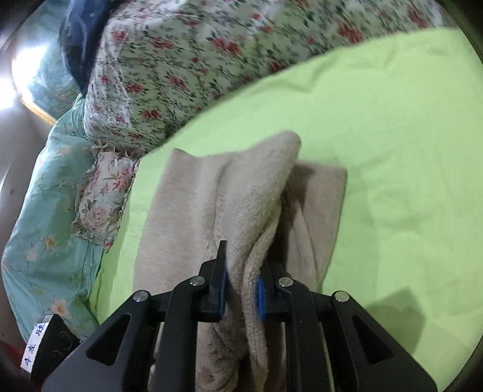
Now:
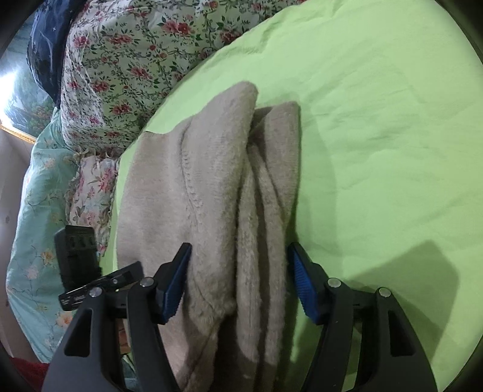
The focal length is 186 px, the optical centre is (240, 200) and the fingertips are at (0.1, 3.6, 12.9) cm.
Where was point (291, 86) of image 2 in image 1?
[339, 146]
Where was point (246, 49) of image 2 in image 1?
[294, 85]
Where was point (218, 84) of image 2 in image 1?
[259, 116]
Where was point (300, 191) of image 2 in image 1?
[334, 254]
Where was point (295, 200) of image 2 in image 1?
[329, 262]
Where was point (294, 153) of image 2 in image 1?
[335, 219]
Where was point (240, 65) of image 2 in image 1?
[285, 102]
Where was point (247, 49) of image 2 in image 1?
[294, 85]
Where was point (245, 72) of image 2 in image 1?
[291, 113]
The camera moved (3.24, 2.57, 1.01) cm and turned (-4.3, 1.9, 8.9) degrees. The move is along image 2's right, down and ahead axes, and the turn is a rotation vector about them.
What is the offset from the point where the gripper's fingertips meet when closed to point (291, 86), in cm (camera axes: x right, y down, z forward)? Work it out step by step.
Same point in image 1: (339, 146)
Lens distortion: too large to triangulate
Depth ~ 13.7 cm
Right of the camera ~ 4.4 cm
Down from the camera ~ -10.0 cm
Offset = (right, down, depth) - fingertips = (4.4, -10.0, 13.7) - (0.1, 3.6, 12.9) = (4.3, -13.6, 0.8) cm
Would the fingertips close on that exact spot? no
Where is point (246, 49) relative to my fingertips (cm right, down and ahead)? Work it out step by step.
Same point in image 1: (294, 85)
Lens distortion: too large to triangulate
Depth ~ 19.8 cm
Right of the camera ~ 0.8 cm
Down from the camera ~ -21.3 cm
Offset = (right, down, depth) - fingertips = (0.8, -21.3, 19.8) - (0.1, 3.6, 12.9) = (0.7, -24.9, 6.9) cm
Would the fingertips close on that exact spot? no
